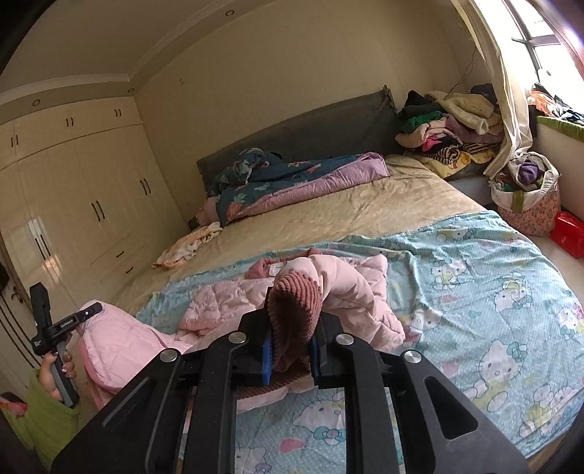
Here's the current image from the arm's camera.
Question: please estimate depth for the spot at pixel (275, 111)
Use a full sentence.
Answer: Measured from the camera, the spot at pixel (275, 111) is 204 centimeters away.

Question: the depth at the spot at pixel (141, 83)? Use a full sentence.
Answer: The distance between the lens and the spot at pixel (141, 83) is 195 centimeters.

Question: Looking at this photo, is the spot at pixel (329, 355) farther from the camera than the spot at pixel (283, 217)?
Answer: no

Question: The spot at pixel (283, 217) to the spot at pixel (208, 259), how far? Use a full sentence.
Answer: distance from the spot at pixel (283, 217) to the spot at pixel (208, 259) is roughly 46 centimeters

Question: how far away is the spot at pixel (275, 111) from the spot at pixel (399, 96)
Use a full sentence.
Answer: The vector from the spot at pixel (399, 96) to the spot at pixel (275, 111) has a length of 128 centimeters.

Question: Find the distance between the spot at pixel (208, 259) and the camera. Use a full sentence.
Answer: The z-distance from the camera to the spot at pixel (208, 259) is 107 centimeters.

